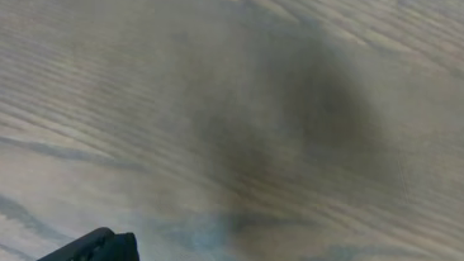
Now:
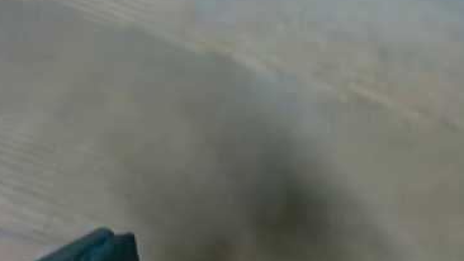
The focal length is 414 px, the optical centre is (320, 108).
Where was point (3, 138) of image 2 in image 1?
[70, 81]
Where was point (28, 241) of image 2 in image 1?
[100, 166]
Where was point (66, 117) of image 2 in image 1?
[118, 62]
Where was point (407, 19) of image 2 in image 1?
out of view
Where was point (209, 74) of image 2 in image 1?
[238, 21]
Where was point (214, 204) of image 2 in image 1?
[244, 140]
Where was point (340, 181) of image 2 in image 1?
[351, 123]
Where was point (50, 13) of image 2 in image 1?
out of view
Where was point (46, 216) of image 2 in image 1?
[111, 146]
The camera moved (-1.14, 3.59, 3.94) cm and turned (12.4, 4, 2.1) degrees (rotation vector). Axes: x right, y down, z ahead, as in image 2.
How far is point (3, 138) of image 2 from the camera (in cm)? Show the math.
In image 1: (70, 81)
Lens distortion: too large to triangulate
Depth ~ 27.8 cm
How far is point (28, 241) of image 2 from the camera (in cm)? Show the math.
In image 1: (100, 166)
Lens distortion: small
Without the rotation = (100, 166) rotated by (-12.4, -4, -2.1) degrees = (51, 276)
Shift in y = 276 - 241 = 35 px
Pixels from centre = 276 - 108 = 168 px
Depth = (focal length * move down - pixels from centre * move ahead) / shift = (414 * 3.59 - 168 * 3.94) / 35 = (1486.26 - 661.92) / 35 = 824.34 / 35 = 23.6 cm
